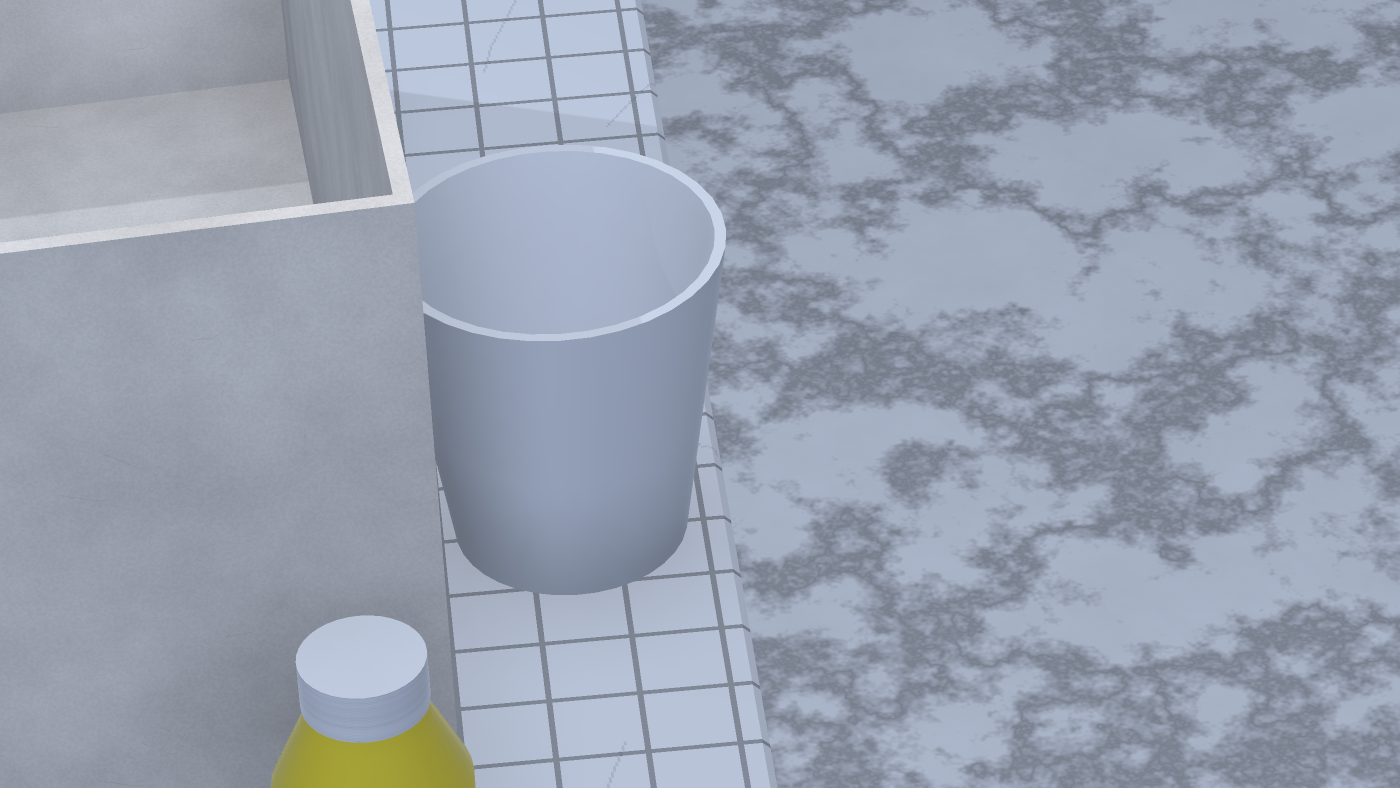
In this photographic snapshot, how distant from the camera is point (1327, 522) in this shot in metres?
2.77

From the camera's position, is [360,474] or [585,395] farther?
[585,395]

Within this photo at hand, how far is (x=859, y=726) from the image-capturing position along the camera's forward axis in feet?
8.70

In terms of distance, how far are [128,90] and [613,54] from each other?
149mm

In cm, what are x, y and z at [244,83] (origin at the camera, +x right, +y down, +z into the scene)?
(-13.9, -9.5, 160.7)

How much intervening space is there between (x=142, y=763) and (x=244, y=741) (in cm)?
2.5

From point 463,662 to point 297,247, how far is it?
0.791 feet

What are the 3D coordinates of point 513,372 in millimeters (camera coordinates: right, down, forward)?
(-48, -6, 1348)

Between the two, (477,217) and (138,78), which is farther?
(138,78)

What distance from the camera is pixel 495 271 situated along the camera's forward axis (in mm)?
1420

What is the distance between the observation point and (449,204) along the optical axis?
1.40 metres

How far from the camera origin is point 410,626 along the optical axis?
4.050ft

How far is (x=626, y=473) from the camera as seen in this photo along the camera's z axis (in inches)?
54.25

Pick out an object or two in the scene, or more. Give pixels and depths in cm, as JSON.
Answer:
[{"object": "cup", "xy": [576, 410], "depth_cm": 135.6}]

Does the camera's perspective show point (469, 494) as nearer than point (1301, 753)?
Yes

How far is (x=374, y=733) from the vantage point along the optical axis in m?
1.19

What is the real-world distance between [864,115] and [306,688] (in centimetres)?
193.1

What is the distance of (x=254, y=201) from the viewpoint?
1.56m
